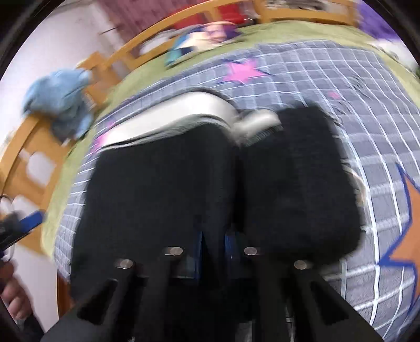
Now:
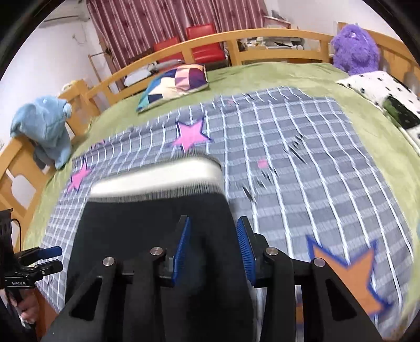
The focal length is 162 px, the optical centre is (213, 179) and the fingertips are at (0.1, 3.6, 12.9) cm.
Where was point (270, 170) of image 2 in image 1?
[344, 101]
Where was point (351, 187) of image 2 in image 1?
[411, 127]
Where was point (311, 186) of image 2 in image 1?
[383, 120]
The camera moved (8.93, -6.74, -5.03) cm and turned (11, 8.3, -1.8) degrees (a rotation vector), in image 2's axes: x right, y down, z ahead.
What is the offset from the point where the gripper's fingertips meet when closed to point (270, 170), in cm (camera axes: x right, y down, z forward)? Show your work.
Match in image 1: (344, 101)
Lens distortion: too large to triangulate
Estimated depth ≈ 28.0 cm
Right of the camera ≈ 10.3 cm
Down from the camera ≈ -1.7 cm
From the fingertips = (right, down, depth) − fingertips = (10.3, -1.7, 28.0) − (0.1, 3.6, 12.9) = (10.2, -5.3, 15.1) cm
Between the fingers? no
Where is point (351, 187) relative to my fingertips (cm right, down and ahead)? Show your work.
Match in image 1: (411, 127)
Lens distortion: too large to triangulate
Estimated depth ≈ 20.4 cm
Right of the camera ≈ 23.9 cm
Down from the camera ≈ 1.4 cm
From the fingertips = (right, down, depth) − fingertips = (23.9, 1.4, 20.4) − (0.1, 3.6, 12.9) = (23.8, -2.2, 7.5) cm
Between the fingers? no
